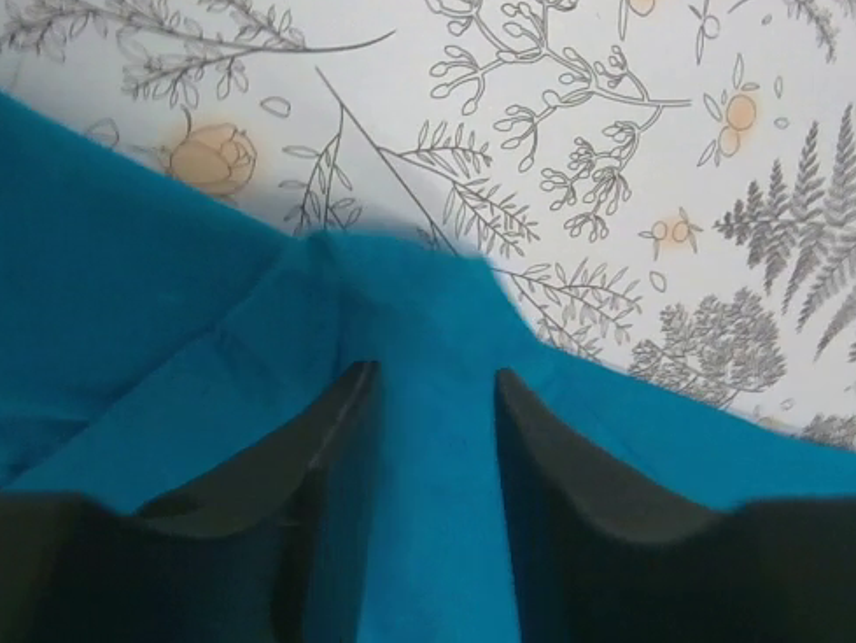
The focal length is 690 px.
**Question:** How far does the TCP still need to travel forward to reach the level of the teal cloth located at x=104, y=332 (centimeters)?
**Answer:** 0.8 cm.

**Question:** Operator check: the teal cloth left or right of TCP?
A. right B. left
**Answer:** B

